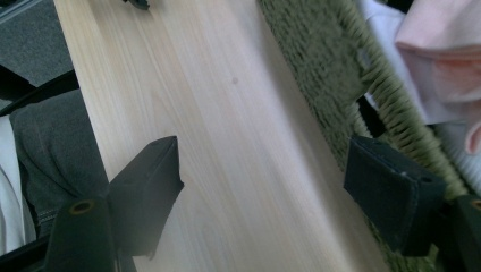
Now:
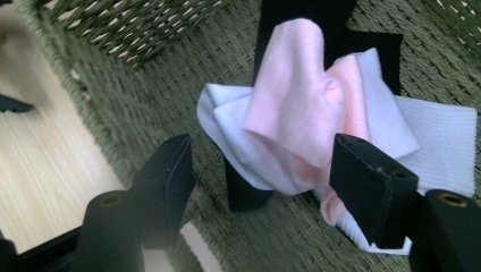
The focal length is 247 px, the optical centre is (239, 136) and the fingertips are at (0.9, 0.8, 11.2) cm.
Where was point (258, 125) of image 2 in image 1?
[416, 38]
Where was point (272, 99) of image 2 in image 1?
[440, 13]
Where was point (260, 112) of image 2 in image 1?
[421, 26]
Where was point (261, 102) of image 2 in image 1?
[423, 17]
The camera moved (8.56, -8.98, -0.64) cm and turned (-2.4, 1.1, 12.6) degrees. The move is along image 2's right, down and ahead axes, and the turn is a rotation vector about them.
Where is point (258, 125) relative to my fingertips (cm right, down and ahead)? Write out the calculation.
In image 1: (416, 38)
Lens distortion: small
Without the rotation = (416, 38) rotated by (2.4, -1.1, -12.6) degrees = (386, -9)
Disparity in y = -9 − 125 = -134 px
Pixels from centre = -9 − 136 = -145 px
Depth = (focal length × move down − pixels from centre × move ahead) ÷ disparity = (247 × (-8.98) − (-145) × (-0.64)) ÷ (-134) = (-2218.06 − 92.8) ÷ (-134) = -2310.86 ÷ (-134) = 17.2 cm
Right of the camera = (x − centre x) × depth ÷ focal length = (258 − 239) × 17.2 ÷ 247 = 1.3 cm
Down from the camera = (y − centre y) × depth ÷ focal length = (125 − 136) × 17.2 ÷ 247 = -0.8 cm
From the fingertips = (right, down, depth) − fingertips = (1.3, -0.8, 17.2) − (0.9, 0.8, 11.2) = (0.4, -1.6, 6.0) cm
Is that point where the fingertips would close? no
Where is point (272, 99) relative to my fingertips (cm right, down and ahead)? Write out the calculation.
In image 1: (440, 13)
Lens distortion: small
Without the rotation = (440, 13) rotated by (2.4, -1.1, -12.6) degrees = (404, -40)
Disparity in y = -40 − 99 = -139 px
Pixels from centre = -40 − 136 = -176 px
Depth = (focal length × move down − pixels from centre × move ahead) ÷ disparity = (247 × (-8.98) − (-176) × (-0.64)) ÷ (-139) = (-2218.06 − 112.64) ÷ (-139) = -2330.7 ÷ (-139) = 16.8 cm
Right of the camera = (x − centre x) × depth ÷ focal length = (272 − 239) × 16.8 ÷ 247 = 2.2 cm
Down from the camera = (y − centre y) × depth ÷ focal length = (99 − 136) × 16.8 ÷ 247 = -2.5 cm
From the fingertips = (right, down, depth) − fingertips = (2.2, -2.5, 16.8) − (0.9, 0.8, 11.2) = (1.3, -3.3, 5.6) cm
Is that point where the fingertips would close? no
